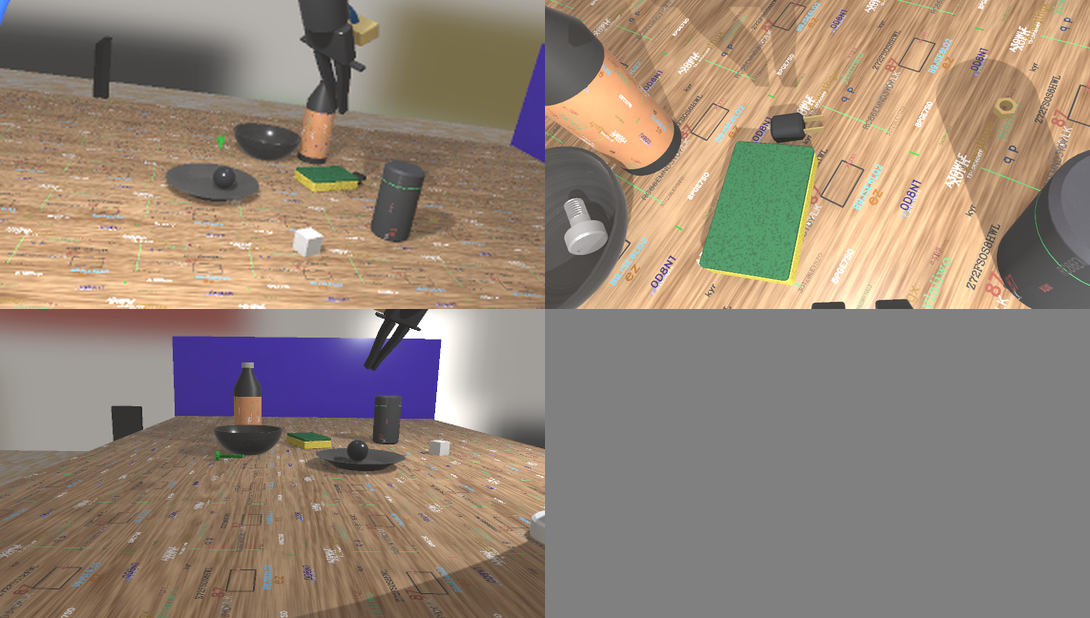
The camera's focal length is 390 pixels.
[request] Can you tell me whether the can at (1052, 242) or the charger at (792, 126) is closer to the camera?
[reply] the can
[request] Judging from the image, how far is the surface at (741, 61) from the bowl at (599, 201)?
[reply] approximately 19.8 centimetres
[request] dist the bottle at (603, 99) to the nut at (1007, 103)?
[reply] approximately 32.8 centimetres
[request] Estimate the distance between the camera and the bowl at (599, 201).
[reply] approximately 36.7 centimetres
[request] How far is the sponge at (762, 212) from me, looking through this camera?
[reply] approximately 31.3 centimetres
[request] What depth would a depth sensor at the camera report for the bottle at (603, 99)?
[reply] approximately 29.5 centimetres
